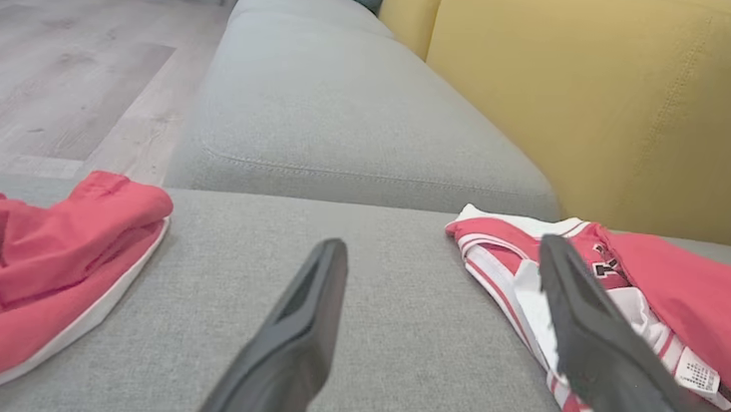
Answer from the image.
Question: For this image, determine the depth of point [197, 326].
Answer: 29 centimeters

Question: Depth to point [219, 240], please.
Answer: 37 centimeters

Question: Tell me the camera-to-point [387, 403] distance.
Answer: 26 centimeters

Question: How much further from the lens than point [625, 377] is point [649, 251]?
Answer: 30 centimeters

